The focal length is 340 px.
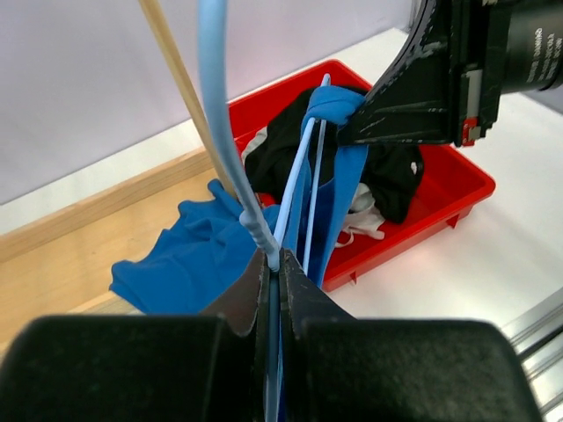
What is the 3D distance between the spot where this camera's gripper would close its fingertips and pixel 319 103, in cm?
14.8

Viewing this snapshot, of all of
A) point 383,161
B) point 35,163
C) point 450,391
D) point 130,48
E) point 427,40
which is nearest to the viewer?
point 450,391

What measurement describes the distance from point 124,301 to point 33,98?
1.424 ft

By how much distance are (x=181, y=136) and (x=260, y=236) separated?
2.380ft

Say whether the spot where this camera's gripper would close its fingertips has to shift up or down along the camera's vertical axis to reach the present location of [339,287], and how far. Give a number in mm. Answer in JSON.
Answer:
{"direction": "down", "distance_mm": 87}

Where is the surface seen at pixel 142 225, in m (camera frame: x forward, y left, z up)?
(0.627, 0.256, -0.021)

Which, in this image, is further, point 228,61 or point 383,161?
point 228,61

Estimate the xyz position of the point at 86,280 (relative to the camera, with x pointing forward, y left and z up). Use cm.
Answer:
(57.5, 33.2, -11.1)

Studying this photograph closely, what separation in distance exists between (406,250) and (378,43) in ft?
2.01

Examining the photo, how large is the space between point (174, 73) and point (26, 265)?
0.48 m

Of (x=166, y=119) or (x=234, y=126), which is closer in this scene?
(x=234, y=126)

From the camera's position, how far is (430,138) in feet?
0.80

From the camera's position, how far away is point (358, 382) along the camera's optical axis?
0.098 feet

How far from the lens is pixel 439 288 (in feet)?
1.56

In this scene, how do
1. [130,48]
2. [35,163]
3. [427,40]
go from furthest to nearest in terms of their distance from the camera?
[35,163]
[130,48]
[427,40]

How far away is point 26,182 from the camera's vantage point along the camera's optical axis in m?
0.73

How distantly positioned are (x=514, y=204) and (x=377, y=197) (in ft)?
0.73

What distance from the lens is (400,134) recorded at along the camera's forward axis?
0.829 feet

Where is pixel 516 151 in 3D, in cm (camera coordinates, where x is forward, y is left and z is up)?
(59.8, -41.3, 11.0)

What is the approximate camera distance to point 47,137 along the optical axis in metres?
0.69

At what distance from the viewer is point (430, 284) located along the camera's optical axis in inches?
18.90

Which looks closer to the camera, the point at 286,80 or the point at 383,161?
the point at 383,161

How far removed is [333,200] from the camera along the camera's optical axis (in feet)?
0.92

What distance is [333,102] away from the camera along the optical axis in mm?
252

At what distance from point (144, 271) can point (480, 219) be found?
1.688 ft

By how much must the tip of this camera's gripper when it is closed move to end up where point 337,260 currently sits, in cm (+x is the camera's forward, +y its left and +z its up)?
(36.9, -8.4, -5.1)

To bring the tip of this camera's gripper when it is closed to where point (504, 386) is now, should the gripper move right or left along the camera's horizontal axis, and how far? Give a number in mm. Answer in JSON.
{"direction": "right", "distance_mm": 21}
